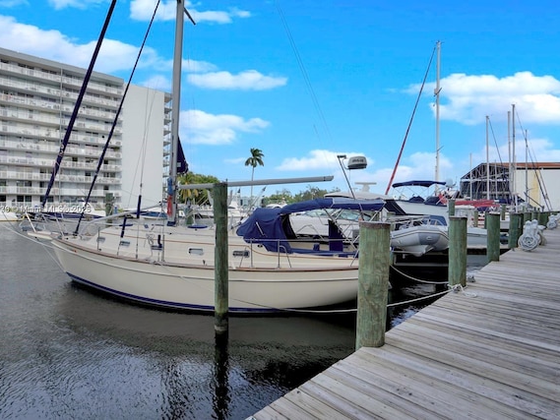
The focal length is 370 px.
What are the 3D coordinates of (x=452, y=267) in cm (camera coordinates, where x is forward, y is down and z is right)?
(659, 102, 309)

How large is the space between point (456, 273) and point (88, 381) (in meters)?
6.79

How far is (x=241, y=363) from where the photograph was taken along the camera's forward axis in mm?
7280

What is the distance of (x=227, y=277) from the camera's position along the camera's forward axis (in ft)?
27.7

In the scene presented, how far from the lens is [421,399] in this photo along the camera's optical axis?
2835 millimetres

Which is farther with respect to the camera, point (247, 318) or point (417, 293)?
point (417, 293)

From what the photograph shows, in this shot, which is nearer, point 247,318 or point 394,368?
point 394,368

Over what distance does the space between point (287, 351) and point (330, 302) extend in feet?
6.66

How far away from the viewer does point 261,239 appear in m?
9.71

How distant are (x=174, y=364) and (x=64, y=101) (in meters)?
64.1

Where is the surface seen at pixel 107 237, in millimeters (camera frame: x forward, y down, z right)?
(12103, 910, -5675)

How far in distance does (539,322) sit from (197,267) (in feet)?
23.6

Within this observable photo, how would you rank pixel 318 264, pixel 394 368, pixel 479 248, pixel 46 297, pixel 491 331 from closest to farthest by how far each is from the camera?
pixel 394 368 → pixel 491 331 → pixel 318 264 → pixel 46 297 → pixel 479 248

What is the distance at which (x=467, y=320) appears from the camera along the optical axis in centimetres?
474

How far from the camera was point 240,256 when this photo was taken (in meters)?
9.98

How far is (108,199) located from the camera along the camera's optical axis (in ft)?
87.8

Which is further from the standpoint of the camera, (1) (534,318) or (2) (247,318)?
(2) (247,318)

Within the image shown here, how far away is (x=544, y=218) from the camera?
25209mm

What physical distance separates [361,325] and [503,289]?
161 inches

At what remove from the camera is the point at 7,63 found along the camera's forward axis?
54.7 metres

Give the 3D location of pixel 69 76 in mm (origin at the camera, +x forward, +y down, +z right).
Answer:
(60274, -21967, -34566)

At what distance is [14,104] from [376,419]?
220 feet

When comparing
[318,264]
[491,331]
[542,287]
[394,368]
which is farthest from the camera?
[318,264]
